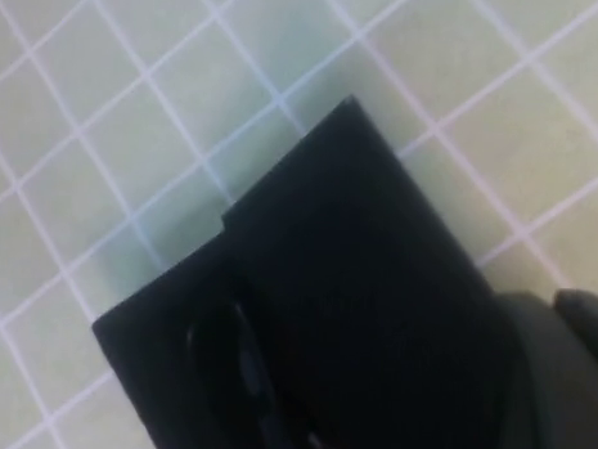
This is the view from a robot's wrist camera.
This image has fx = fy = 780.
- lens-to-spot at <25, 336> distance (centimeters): 32.7
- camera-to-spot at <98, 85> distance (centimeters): 33.2
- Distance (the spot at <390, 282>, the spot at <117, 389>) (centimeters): 12.1
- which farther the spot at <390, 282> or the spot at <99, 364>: spot at <99, 364>
